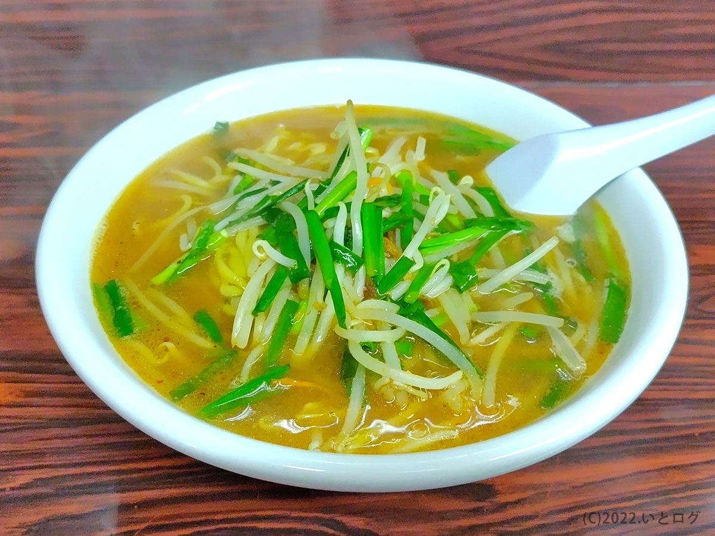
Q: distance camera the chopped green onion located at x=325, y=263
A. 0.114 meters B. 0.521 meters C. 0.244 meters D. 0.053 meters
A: C
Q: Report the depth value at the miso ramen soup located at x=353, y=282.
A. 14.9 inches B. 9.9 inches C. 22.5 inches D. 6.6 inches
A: B
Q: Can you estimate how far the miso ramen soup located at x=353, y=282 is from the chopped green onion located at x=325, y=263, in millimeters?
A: 13 millimeters
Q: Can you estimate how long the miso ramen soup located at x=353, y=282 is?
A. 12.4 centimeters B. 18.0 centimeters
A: B
